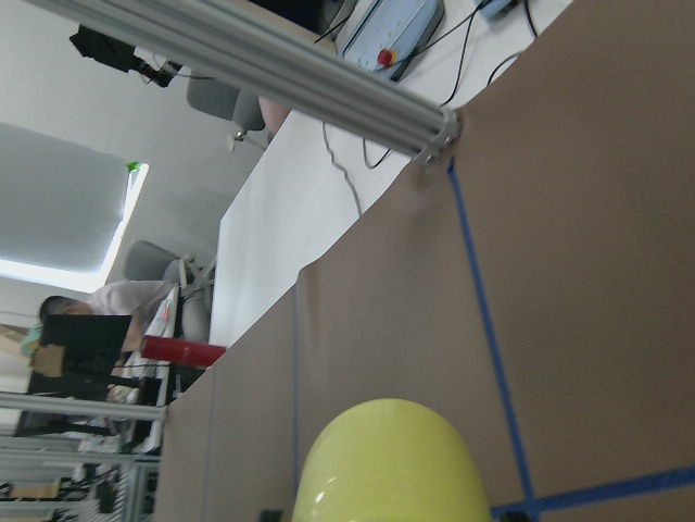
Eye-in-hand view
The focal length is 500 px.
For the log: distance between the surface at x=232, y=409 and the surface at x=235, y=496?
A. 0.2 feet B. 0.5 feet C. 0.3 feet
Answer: B. 0.5 feet
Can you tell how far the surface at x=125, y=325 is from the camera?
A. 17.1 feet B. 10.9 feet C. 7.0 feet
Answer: C. 7.0 feet
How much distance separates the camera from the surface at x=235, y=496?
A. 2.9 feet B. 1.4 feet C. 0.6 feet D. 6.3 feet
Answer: A. 2.9 feet
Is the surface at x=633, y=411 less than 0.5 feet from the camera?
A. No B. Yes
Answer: A. No
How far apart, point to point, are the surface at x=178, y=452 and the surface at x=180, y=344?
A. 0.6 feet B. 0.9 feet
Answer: B. 0.9 feet
